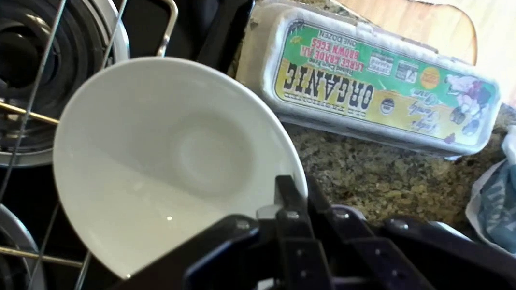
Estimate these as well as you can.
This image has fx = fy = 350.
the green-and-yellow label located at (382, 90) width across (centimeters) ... 6.7
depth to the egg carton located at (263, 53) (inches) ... 12.0
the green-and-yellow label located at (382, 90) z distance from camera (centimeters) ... 33.4
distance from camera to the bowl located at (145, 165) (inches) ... 7.8
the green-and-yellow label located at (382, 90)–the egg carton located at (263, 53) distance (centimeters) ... 12.1
